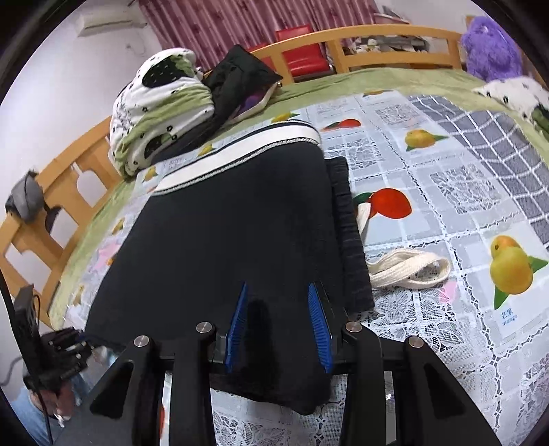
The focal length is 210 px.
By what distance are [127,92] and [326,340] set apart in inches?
38.15

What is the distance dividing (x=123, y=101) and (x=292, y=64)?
56.40 inches

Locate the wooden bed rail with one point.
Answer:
[388,34]

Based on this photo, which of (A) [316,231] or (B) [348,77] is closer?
(A) [316,231]

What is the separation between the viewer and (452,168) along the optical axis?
0.629 feet

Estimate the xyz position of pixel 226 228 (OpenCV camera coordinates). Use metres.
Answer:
(-0.042, -0.004, 0.167)

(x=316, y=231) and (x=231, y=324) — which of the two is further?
(x=316, y=231)

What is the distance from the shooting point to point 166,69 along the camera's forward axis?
0.518m

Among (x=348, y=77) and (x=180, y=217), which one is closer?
(x=180, y=217)

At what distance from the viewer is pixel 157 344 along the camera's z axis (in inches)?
2.54

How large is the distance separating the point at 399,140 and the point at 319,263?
0.272m

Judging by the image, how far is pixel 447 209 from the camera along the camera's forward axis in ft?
0.542

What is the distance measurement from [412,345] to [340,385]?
2.96 inches

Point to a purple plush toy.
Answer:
(491,48)

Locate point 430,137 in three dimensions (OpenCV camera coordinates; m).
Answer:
(0.237, -0.150, 0.242)

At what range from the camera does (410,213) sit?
7.21 inches

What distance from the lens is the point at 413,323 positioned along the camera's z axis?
0.118 meters

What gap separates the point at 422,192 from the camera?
19.2cm

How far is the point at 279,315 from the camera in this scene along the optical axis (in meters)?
0.114

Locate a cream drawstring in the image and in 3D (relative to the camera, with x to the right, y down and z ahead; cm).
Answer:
(408, 268), at (9.3, 2.5, 12.9)
